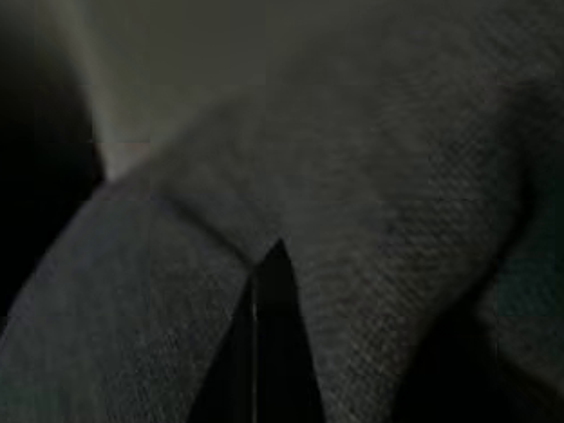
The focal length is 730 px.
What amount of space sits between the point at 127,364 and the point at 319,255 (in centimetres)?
4.2

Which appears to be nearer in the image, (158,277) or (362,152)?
(362,152)

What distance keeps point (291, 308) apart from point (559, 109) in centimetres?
3.4

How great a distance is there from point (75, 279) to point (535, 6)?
0.081 meters

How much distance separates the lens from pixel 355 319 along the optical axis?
0.073m

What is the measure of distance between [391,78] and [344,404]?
0.125 feet

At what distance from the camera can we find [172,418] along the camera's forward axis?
9.8 centimetres

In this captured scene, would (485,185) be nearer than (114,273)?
Yes

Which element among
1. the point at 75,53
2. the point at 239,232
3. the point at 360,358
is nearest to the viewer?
the point at 360,358

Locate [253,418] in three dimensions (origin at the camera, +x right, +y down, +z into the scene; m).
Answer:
(-0.003, 0.020, 0.072)

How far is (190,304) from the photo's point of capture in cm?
10.6

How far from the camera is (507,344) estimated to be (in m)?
0.082

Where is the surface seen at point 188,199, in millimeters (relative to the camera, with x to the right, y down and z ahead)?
(-15, -2, 120)

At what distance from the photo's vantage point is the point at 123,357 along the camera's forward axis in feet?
0.347

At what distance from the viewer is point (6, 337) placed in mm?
123

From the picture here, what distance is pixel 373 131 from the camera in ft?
0.270

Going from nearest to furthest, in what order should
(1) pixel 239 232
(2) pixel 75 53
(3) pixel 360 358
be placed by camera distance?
1. (3) pixel 360 358
2. (1) pixel 239 232
3. (2) pixel 75 53

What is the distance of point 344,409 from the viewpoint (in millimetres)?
71

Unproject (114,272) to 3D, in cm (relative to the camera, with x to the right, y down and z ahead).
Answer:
(-2.7, 0.9, 11.6)

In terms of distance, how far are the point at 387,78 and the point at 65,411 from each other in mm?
65

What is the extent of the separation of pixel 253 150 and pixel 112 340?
36 millimetres

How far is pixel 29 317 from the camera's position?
0.397ft
